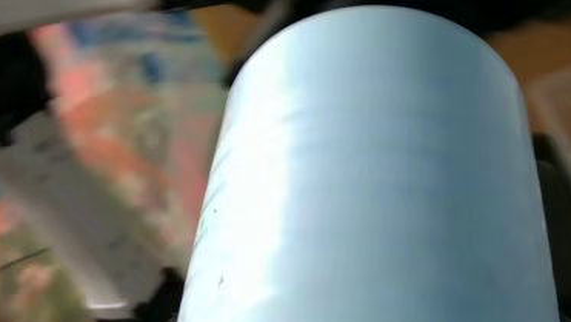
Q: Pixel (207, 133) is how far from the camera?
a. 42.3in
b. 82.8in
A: a. 42.3in
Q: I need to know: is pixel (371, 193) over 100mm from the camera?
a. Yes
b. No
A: b. No
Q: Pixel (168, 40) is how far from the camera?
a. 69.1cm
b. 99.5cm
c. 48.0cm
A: b. 99.5cm
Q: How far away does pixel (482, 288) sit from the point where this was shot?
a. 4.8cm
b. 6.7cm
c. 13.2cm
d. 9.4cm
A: b. 6.7cm
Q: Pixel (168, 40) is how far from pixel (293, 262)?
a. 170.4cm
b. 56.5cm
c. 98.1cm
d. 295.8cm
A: c. 98.1cm
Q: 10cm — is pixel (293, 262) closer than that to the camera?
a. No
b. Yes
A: b. Yes
